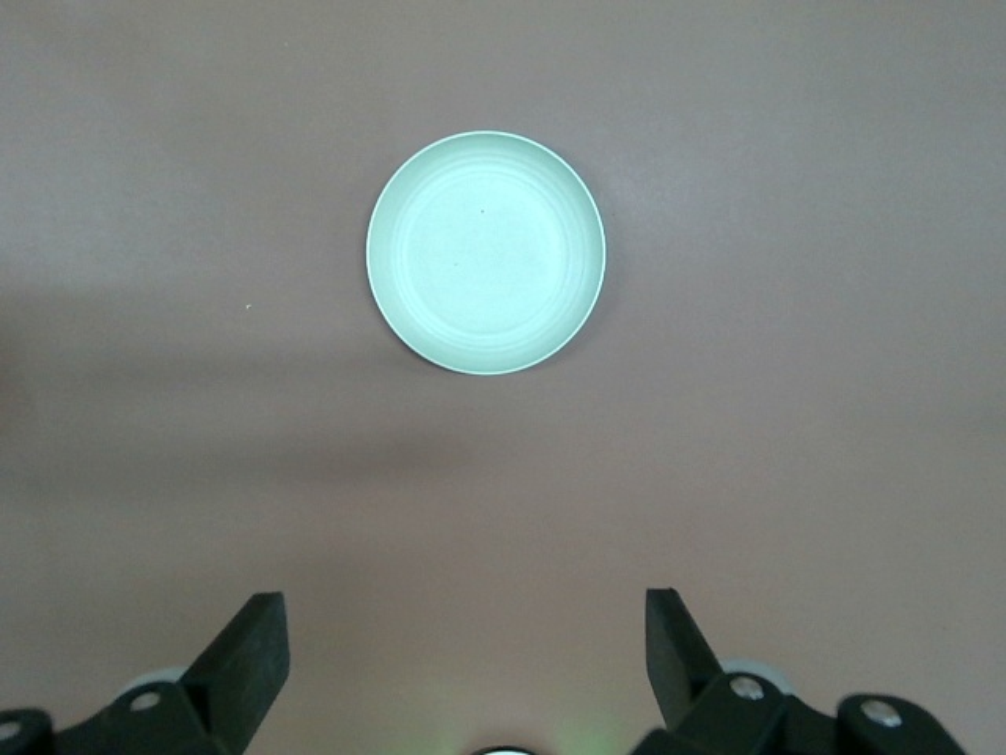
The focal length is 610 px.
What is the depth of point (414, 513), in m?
0.64
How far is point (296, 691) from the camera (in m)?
0.68
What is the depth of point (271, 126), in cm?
56.9
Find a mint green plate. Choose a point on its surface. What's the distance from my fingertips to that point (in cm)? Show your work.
Where the fingertips would meet: pixel (466, 601), depth ≈ 16.4 cm
Mint green plate: pixel (488, 232), depth ≈ 58.8 cm
Ahead = object depth - fingertip depth = 58.8 - 16.4 = 42.4 cm
Right of the fingertips ≈ -0.7 cm
Down from the fingertips ≈ -20.3 cm
Straight-line distance = √(ahead² + right² + down²) = √(42.4² + (-0.7)² + (-20.3)²) = 47.0 cm
